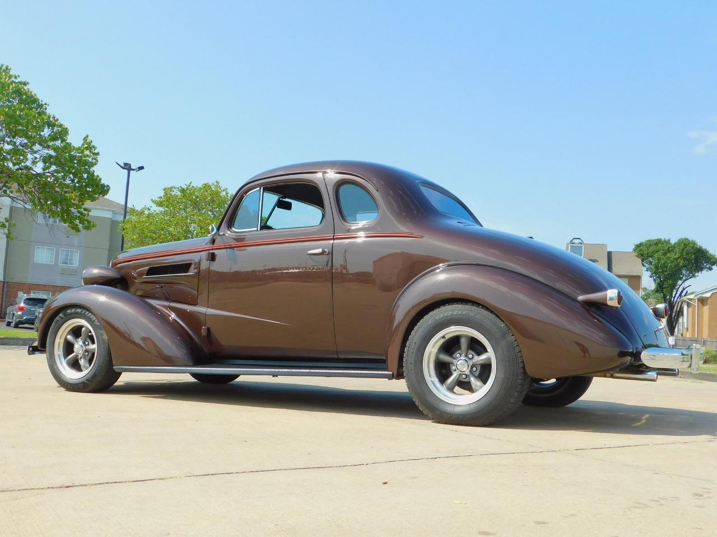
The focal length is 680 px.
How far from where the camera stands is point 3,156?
18891mm

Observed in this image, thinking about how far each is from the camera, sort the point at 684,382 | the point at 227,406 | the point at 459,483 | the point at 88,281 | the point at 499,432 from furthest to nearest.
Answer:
the point at 684,382, the point at 88,281, the point at 227,406, the point at 499,432, the point at 459,483

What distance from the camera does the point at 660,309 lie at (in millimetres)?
5262

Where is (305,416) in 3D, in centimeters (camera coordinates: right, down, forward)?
(-37, 103, 475)

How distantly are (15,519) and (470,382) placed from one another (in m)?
2.89

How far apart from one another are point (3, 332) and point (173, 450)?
22.9 m

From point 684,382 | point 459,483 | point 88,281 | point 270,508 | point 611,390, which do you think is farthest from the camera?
point 684,382

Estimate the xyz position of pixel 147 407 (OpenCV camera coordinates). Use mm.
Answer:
(-1551, 1021, 5023)

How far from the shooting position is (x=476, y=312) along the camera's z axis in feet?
14.3

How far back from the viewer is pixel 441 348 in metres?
4.54

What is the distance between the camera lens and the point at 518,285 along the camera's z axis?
14.1ft

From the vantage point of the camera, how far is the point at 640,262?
62.8 meters

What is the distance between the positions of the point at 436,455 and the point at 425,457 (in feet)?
0.28

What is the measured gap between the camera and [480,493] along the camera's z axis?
2664 millimetres

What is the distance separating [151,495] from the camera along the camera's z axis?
2529mm

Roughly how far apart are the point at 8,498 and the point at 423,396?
8.69ft

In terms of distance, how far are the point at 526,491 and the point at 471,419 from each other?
5.39 feet

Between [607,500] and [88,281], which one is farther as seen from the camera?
[88,281]

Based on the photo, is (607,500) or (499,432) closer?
(607,500)

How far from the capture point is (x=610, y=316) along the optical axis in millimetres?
4340

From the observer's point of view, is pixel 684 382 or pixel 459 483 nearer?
pixel 459 483

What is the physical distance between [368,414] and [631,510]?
270 cm

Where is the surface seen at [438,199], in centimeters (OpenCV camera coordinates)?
(65, -57, 561)
